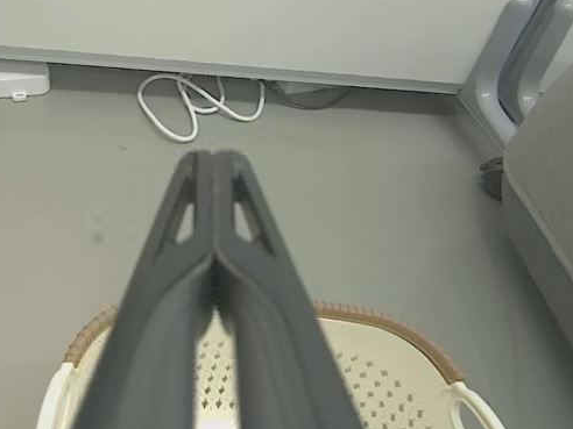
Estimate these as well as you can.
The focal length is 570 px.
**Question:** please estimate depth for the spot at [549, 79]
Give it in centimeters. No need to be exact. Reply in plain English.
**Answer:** The depth of the spot at [549, 79] is 96cm.

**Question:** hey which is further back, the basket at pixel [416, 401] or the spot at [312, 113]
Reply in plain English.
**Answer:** As for the basket at pixel [416, 401] and the spot at [312, 113], the farther away is the spot at [312, 113].

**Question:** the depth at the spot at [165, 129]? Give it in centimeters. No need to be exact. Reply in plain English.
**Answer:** From where the picture was taken, the spot at [165, 129] is about 80cm away.

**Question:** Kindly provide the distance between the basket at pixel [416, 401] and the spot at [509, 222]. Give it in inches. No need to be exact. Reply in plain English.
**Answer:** The 3D distance between the basket at pixel [416, 401] and the spot at [509, 222] comes to 13in.

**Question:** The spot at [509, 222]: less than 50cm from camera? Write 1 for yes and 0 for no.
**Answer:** 0

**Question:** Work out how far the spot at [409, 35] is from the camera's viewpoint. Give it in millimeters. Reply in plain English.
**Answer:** The camera is separated from the spot at [409, 35] by 840mm.

